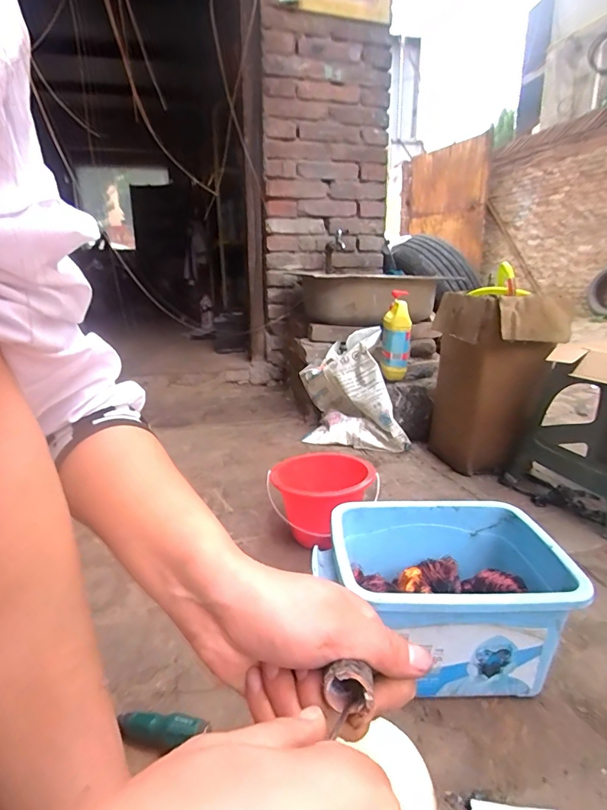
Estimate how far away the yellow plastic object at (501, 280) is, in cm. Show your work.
Endpoints: (468, 292), (530, 292)
Actual size ≈ 14.4 cm
Size in pixels = 530 − 468 = 62 px
Focal length ≈ 430 px
Distance from the camera = focal length × actual size / size in pixels = 430 × 14.4 / 62 = 99.9 cm
